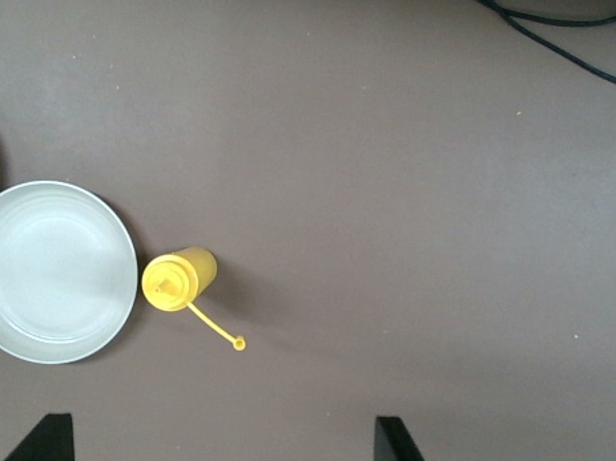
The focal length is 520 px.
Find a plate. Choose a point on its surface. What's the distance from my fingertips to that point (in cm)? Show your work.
Where the fingertips would meet: pixel (228, 428), depth ≈ 16.4 cm
Plate: pixel (48, 266), depth ≈ 56.7 cm
Forward = object depth − fingertip depth = 56.7 − 16.4 = 40.3 cm
Right of the fingertips ≈ -22.6 cm
Down from the fingertips ≈ -3.2 cm
Straight-line distance = √(forward² + right² + down²) = √(40.3² + (-22.6)² + (-3.2)²) = 46.3 cm
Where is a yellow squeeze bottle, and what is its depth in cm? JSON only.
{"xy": [174, 278], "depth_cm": 42.1}
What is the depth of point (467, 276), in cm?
54.9
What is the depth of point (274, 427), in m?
0.571
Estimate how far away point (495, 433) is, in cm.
55.8
